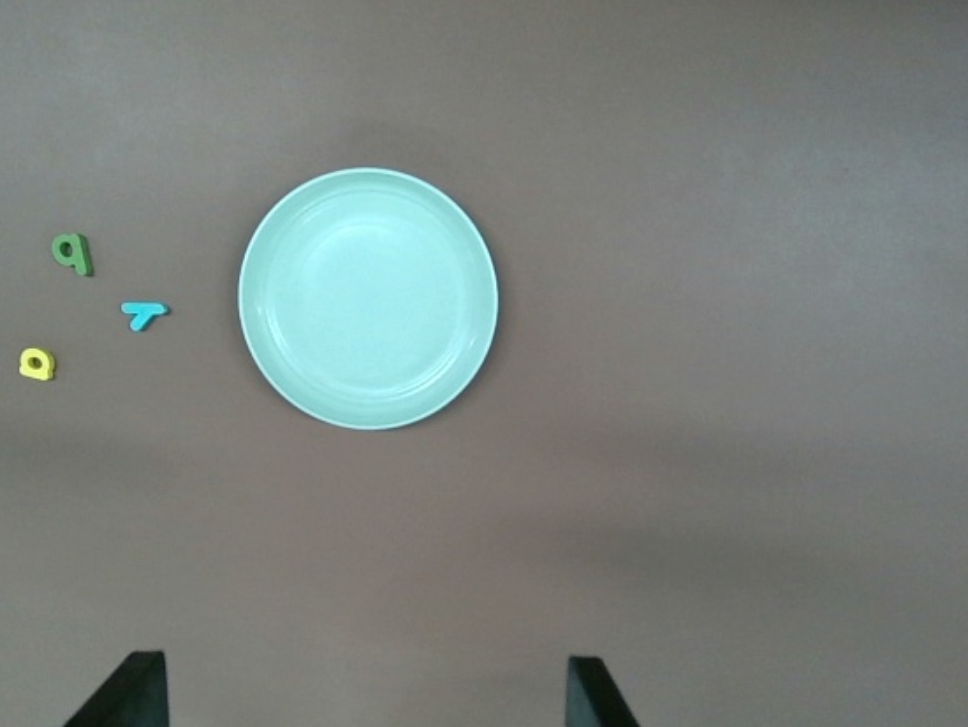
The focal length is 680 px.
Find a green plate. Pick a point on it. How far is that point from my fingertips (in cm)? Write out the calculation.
Where the fingertips would meet: pixel (373, 671), depth ≈ 16.4 cm
Green plate: pixel (366, 296), depth ≈ 54.1 cm
Forward = object depth − fingertip depth = 54.1 − 16.4 = 37.7 cm
Right of the fingertips ≈ -3.0 cm
Down from the fingertips ≈ -16.0 cm
Straight-line distance = √(forward² + right² + down²) = √(37.7² + (-3.0)² + (-16.0)²) = 41.1 cm
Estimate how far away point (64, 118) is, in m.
0.519
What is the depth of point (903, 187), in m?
0.513
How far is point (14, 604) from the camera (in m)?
0.625
